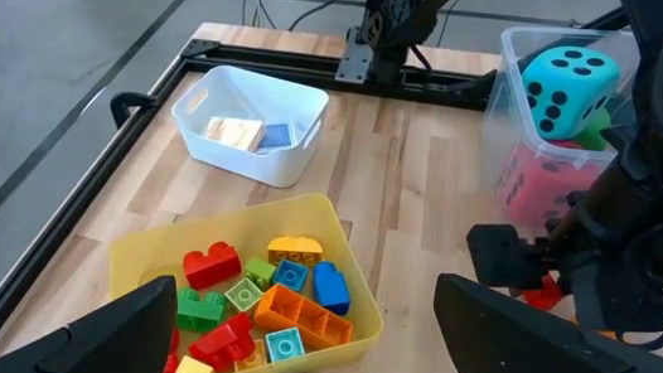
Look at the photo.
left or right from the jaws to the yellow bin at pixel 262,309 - Left
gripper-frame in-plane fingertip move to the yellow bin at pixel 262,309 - Left by 20 mm, down by 170 mm
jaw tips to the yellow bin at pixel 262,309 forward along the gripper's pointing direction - 258 mm
